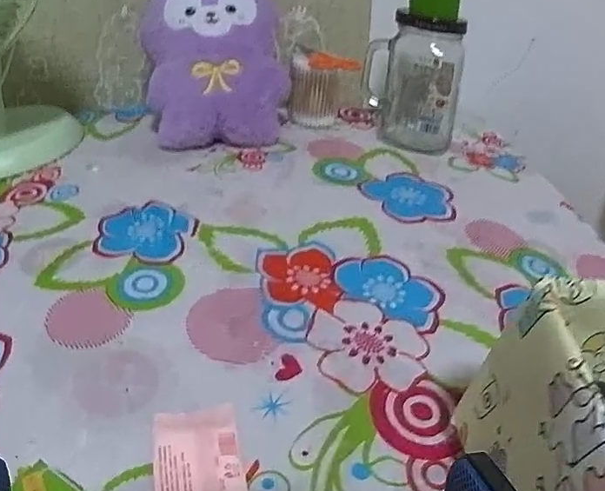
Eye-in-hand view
Measured from the camera, point <553, 241> is 0.415 m away.
The distance from the camera to point <49, 177> is 0.447 m.
Seen from the camera, point <44, 303> lies at a depth of 0.299 m.
Along the camera's viewing axis, point <604, 138> is 0.718 m out.
Of point <117, 347> and point <411, 86>, the one in front from the camera's view is point <117, 347>.
Point <395, 487> appears at a camera distance of 0.217 m.
